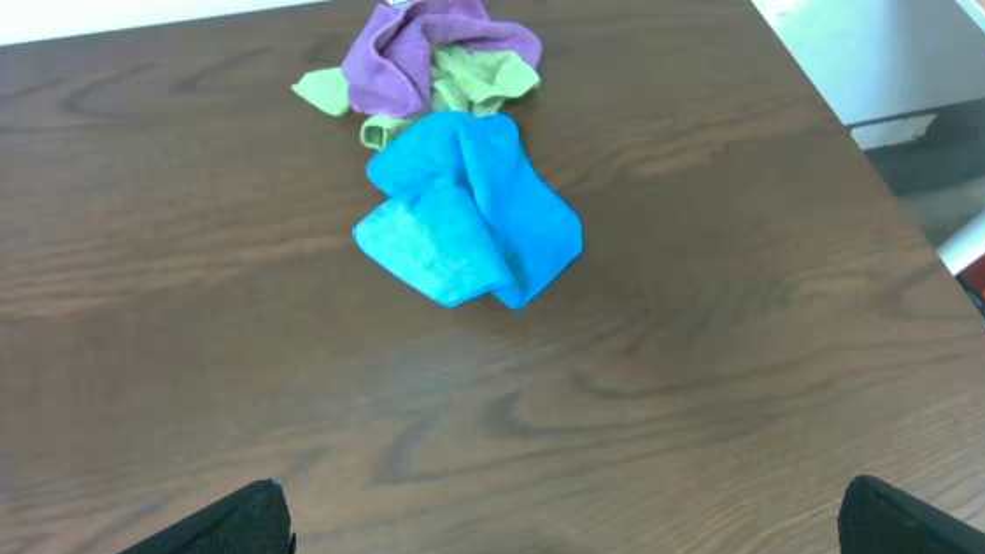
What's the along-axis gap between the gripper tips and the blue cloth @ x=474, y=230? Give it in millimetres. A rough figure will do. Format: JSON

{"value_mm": 390}

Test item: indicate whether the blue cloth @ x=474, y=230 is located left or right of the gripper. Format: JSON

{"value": "left"}

